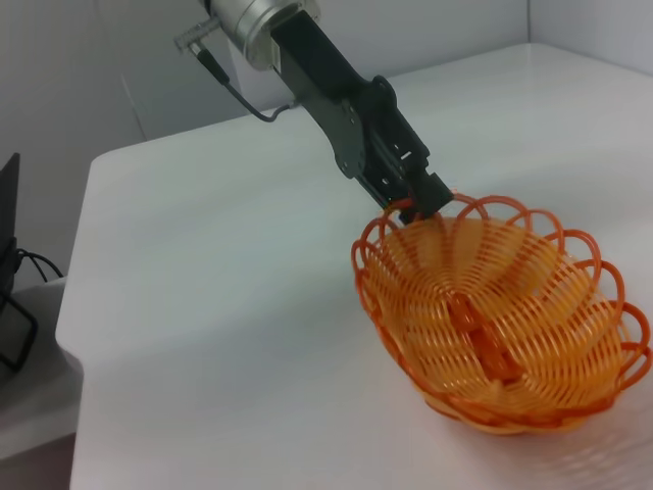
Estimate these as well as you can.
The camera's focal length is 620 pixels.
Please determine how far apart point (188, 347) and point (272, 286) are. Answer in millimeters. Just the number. 73
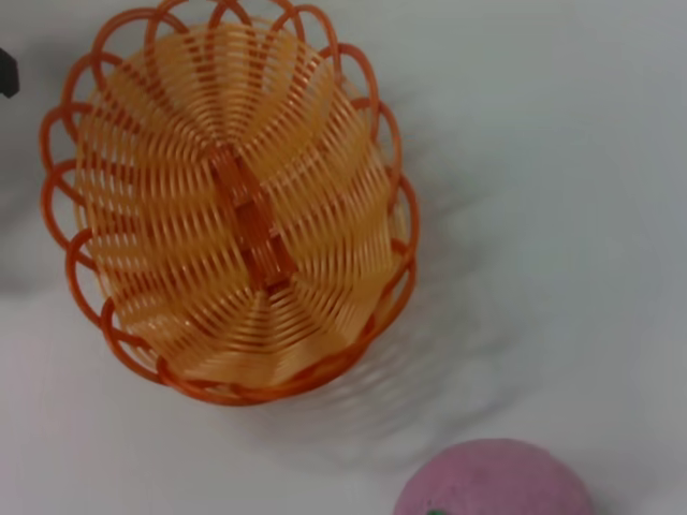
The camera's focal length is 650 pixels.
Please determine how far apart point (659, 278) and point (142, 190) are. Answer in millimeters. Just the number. 199
